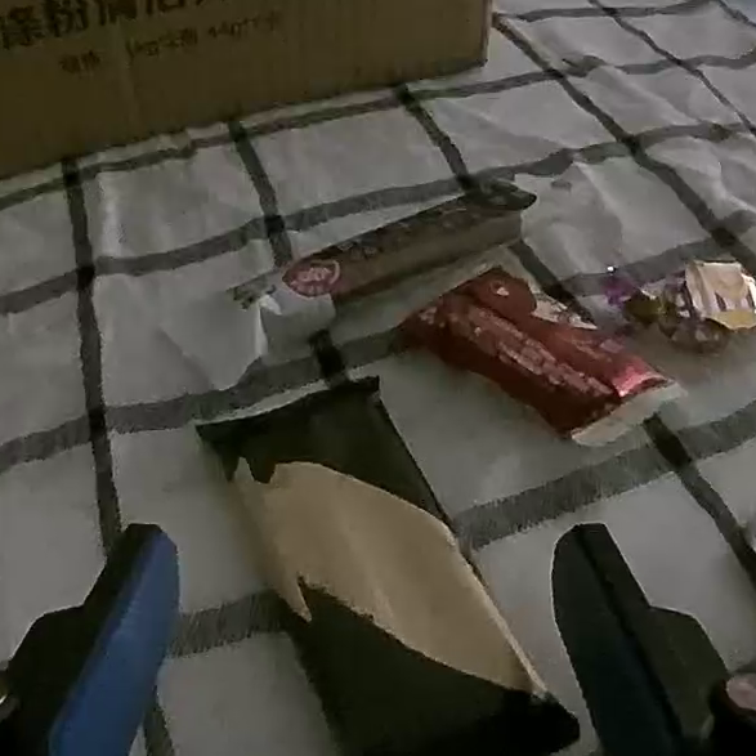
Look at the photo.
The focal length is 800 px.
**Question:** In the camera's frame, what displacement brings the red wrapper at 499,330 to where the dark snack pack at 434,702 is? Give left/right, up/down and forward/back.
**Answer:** left by 17 mm, then down by 61 mm, then back by 48 mm

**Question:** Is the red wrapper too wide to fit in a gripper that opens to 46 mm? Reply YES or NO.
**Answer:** NO

